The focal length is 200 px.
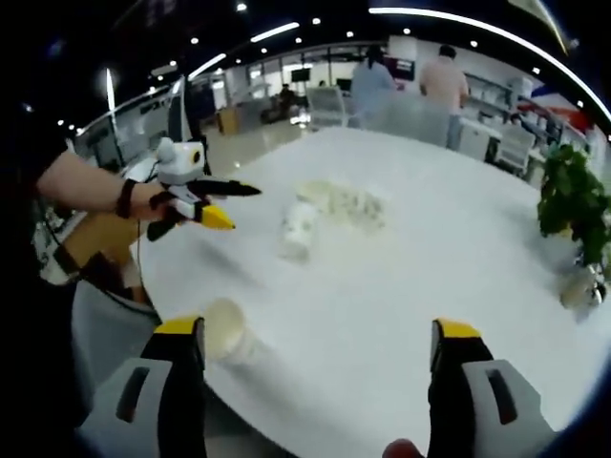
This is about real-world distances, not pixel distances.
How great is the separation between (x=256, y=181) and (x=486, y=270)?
0.650 meters

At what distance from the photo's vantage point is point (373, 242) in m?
0.374

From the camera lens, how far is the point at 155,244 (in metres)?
0.410

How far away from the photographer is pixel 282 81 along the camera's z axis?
447.2cm

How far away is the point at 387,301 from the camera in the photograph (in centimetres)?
28.1

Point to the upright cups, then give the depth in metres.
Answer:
(225,330), 0.166 metres

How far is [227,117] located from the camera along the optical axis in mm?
4258

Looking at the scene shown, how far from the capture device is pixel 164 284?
0.317 m

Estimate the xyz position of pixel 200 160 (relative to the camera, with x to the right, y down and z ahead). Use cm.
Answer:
(-19.6, -12.3, 29.2)

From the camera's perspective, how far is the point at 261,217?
459mm

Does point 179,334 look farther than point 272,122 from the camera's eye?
No

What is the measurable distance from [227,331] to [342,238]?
276 mm

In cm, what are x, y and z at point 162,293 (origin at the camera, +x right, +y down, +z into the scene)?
(-29.9, 11.9, 30.1)

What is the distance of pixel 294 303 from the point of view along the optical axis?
290 mm

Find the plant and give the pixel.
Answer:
(571, 206)

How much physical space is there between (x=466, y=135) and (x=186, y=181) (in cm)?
287.3

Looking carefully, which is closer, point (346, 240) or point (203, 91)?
point (346, 240)

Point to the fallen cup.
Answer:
[298,230]

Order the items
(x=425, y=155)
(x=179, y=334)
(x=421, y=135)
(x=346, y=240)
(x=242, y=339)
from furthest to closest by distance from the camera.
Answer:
(x=421, y=135), (x=425, y=155), (x=346, y=240), (x=242, y=339), (x=179, y=334)

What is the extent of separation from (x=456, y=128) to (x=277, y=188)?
224.8cm
